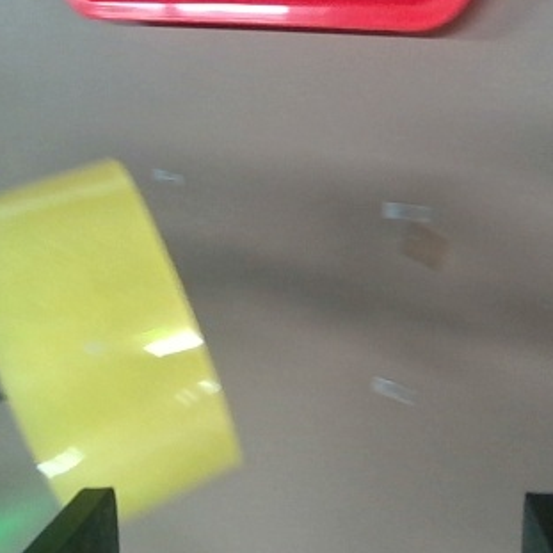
### Starting from the centre of the picture, which direction leads away from the translucent yellow tape roll, left or right?
[a] right
[b] left
a

### Which vertical line of a 3x3 composition grid lies farther from the translucent yellow tape roll: right or left?
[a] right
[b] left
a

